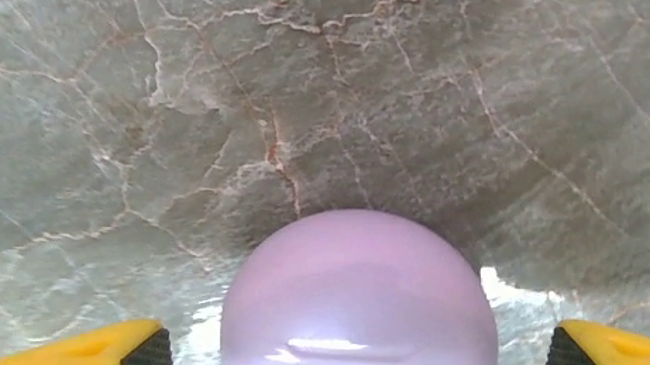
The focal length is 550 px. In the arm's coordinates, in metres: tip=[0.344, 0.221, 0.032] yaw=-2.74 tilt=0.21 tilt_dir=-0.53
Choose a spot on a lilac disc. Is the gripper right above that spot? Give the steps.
Lilac disc: pixel (358, 340)
Spot straight below the gripper: (358, 344)
Gap right in the image ≈ 0.001 m
Gap up in the image ≈ 0.004 m
Image right, in the arm's axes = (cos(yaw), sin(yaw)) = (cos(-2.74), sin(-2.74)) = (-0.920, -0.391)
Image up, in the arm's axes = (-sin(yaw), cos(yaw)) = (0.391, -0.920)
Move = gap right × image right + gap up × image up = 0.001 × (-0.920, -0.391) + 0.004 × (0.391, -0.920) = (0.001, -0.004) m
New position = tip + move = (0.344, 0.221) + (0.001, -0.004) = (0.345, 0.217) m
Distance to move = √(0.001² + (-0.004)²) = 0.004 m
Lined up (within 0.02 m)? 0.004 < 0.02, so yes
